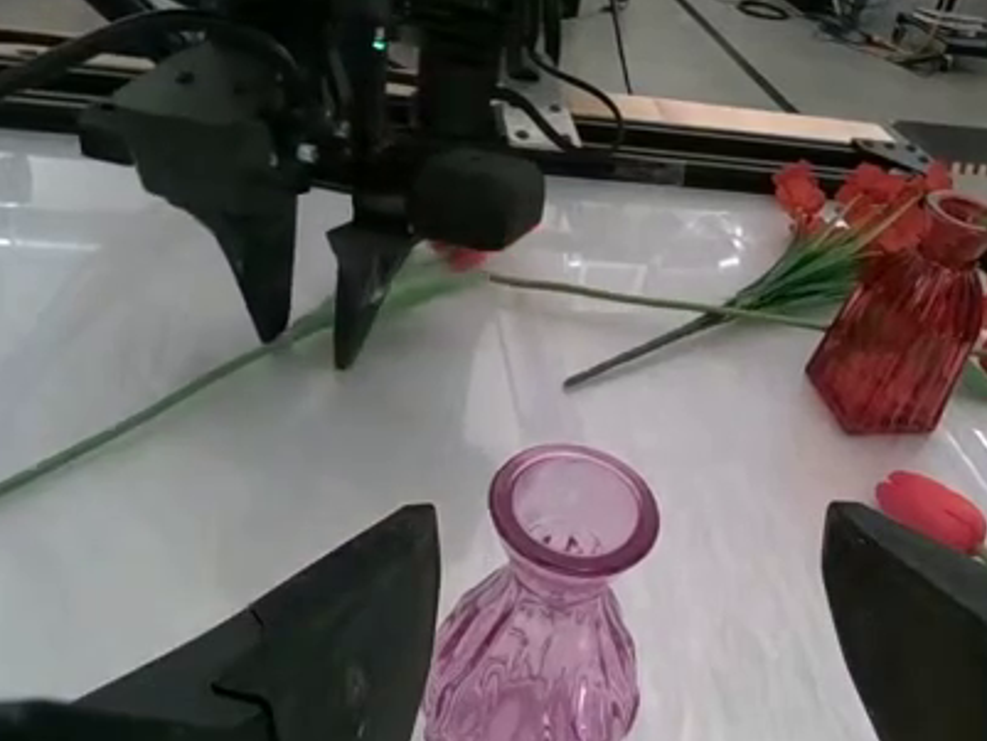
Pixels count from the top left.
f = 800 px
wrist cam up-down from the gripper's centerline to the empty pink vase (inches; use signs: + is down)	+2.3
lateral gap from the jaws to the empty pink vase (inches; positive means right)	-0.6
